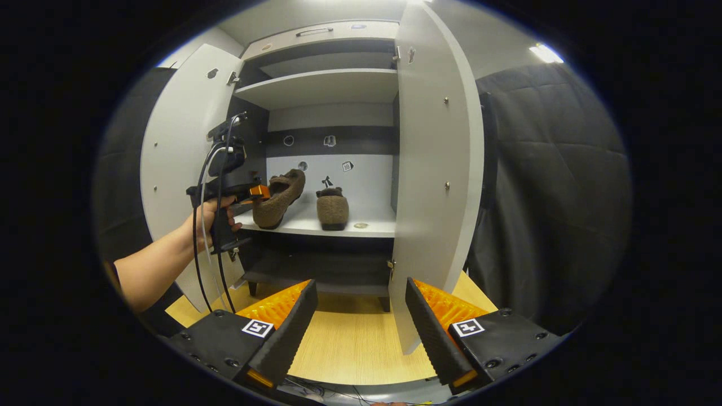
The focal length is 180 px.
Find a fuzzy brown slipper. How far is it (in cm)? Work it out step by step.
Pixel: (331, 203)
Edge pixels: (317, 210), (348, 208)
Span in the image = √((348 − 317)² + (210 − 208)²) = 31 px
Real span ≈ 7.6 cm
Depth = focal length × real span / span in the image = 180 × 7.6 / 31 = 44.1 cm
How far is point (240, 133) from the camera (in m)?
0.46
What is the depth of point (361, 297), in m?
0.55
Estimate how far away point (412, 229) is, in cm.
29.1
